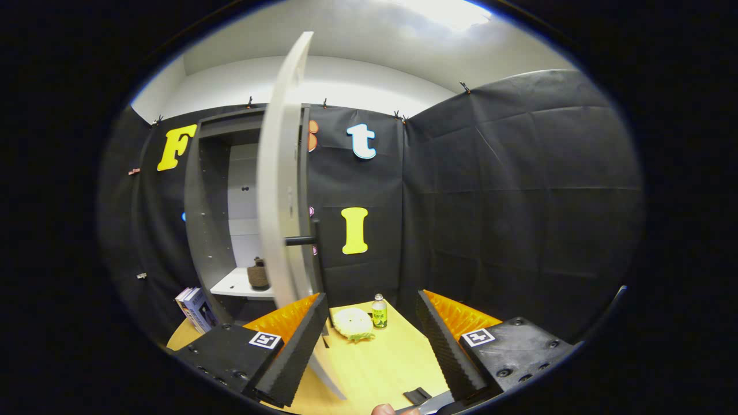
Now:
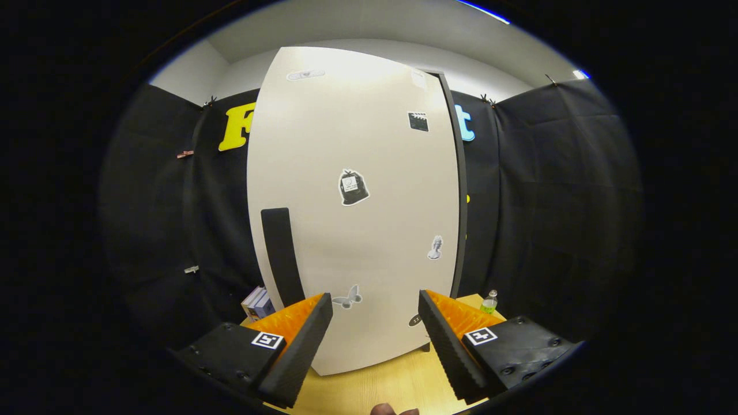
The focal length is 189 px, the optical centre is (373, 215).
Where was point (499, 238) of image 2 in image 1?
[402, 246]
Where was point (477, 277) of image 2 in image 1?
[389, 285]
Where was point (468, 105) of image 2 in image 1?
[375, 123]
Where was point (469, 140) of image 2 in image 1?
[367, 157]
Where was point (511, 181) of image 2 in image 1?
[411, 193]
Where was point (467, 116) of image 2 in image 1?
[371, 134]
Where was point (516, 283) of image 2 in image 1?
[426, 287]
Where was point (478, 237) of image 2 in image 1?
[379, 247]
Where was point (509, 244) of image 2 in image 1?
[413, 252]
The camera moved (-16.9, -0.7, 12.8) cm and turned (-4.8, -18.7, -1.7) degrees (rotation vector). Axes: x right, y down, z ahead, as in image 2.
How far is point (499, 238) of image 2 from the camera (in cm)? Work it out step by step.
In image 1: (402, 246)
Lens distortion: too large to triangulate
Estimated depth ≈ 82.7 cm
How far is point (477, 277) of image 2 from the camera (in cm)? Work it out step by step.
In image 1: (389, 285)
Lens distortion: too large to triangulate
Estimated depth ≈ 87.0 cm
